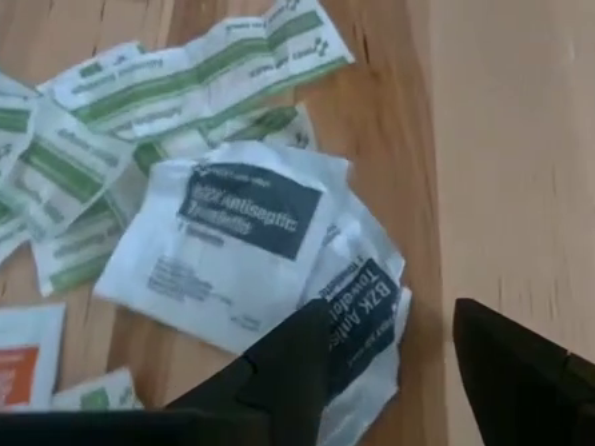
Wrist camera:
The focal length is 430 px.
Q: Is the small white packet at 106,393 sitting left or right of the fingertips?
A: To center on the small white packet at 106,393, the arm must translate left.
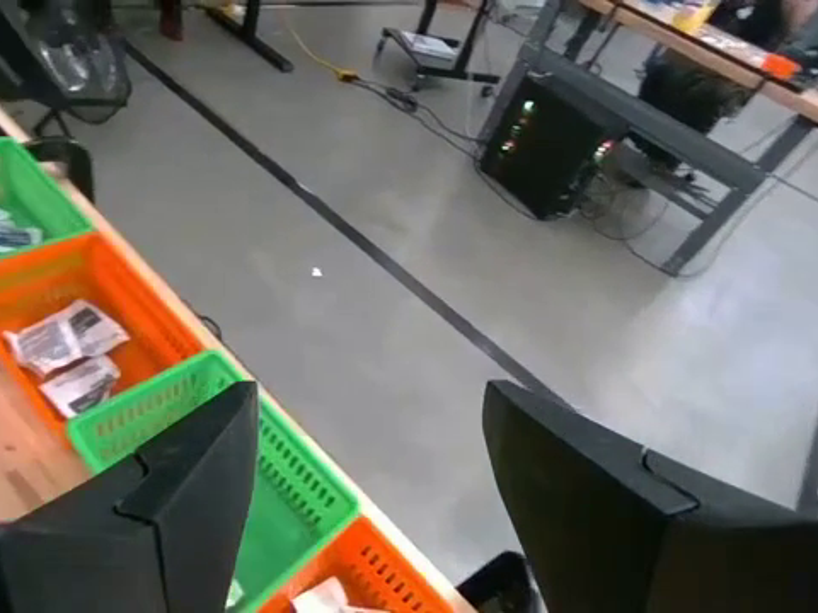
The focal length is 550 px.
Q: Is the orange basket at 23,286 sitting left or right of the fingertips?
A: To center on the orange basket at 23,286, the arm must translate left.
